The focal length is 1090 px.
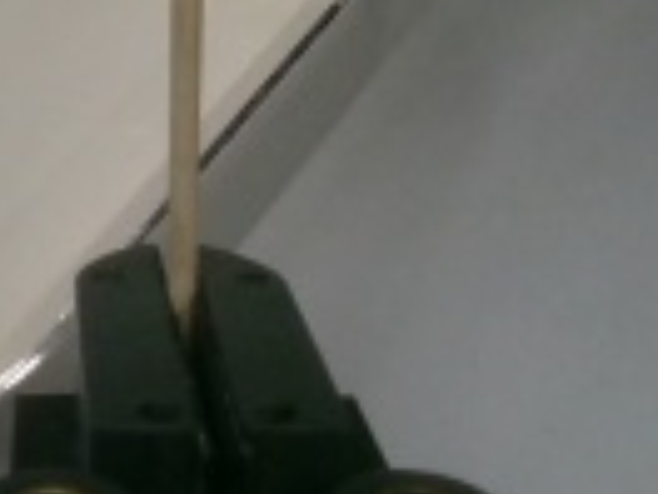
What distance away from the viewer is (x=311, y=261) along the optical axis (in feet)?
0.544

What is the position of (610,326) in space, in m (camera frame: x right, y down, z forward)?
(0.038, 0.011, 0.167)

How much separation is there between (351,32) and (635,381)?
75 millimetres

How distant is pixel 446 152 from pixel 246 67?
0.115ft

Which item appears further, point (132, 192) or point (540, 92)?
point (540, 92)

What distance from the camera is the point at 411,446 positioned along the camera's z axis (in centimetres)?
15.1

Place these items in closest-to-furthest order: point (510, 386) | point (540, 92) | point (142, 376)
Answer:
1. point (142, 376)
2. point (510, 386)
3. point (540, 92)

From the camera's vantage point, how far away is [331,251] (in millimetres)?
168

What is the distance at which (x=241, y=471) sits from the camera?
73 millimetres

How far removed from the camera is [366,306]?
6.40 inches

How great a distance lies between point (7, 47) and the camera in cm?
18.0

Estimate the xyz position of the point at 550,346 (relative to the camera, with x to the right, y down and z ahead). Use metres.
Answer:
(0.030, 0.014, 0.164)

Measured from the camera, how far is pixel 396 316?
0.163 metres

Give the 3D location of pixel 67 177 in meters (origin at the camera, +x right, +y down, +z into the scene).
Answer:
(-0.041, -0.011, 0.166)

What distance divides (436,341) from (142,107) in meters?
0.060

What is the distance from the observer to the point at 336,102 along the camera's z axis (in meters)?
0.185

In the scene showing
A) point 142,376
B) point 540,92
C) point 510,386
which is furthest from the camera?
point 540,92

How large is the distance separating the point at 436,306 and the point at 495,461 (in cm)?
2.4

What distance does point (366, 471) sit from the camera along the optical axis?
7.5cm

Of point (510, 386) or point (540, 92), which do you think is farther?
point (540, 92)

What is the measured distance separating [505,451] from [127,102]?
7.9 centimetres

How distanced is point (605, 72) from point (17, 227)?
4.03 inches

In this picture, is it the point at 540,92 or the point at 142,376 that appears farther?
the point at 540,92
